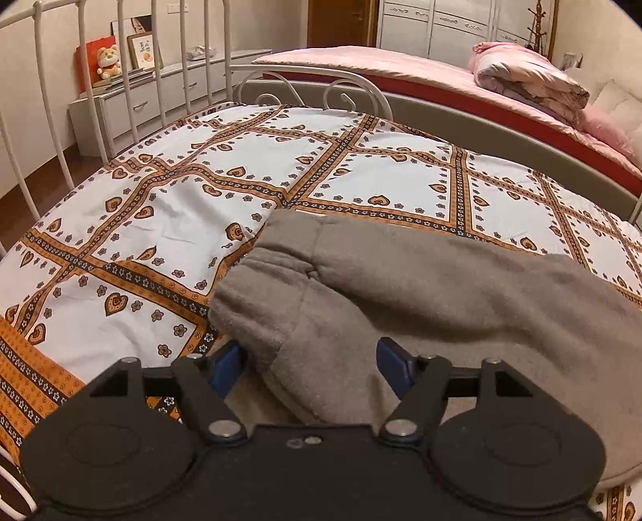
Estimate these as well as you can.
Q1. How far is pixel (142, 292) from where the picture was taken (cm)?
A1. It's roughly 23.6 cm from the lens.

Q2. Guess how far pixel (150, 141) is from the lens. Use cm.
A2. Its depth is about 47.7 cm.

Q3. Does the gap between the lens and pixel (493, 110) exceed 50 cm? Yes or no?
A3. yes

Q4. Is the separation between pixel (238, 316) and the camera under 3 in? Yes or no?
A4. no

